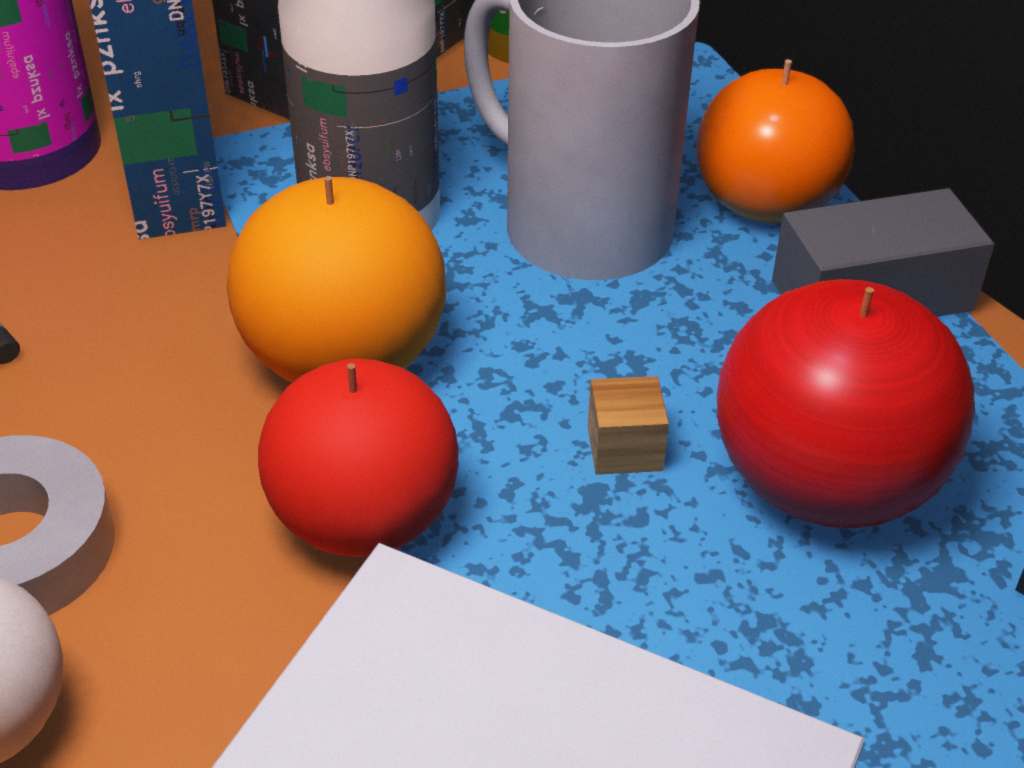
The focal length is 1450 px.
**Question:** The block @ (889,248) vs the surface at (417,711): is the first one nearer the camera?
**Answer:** nope

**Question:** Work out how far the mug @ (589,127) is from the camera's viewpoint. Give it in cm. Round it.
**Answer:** approx. 53 centimeters

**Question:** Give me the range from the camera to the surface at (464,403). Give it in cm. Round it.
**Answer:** approx. 53 centimeters

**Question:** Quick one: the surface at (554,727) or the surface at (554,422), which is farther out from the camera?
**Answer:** the surface at (554,422)

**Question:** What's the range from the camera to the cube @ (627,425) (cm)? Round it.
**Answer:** approx. 49 centimeters

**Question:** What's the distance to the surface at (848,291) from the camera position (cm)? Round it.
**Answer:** approx. 46 centimeters

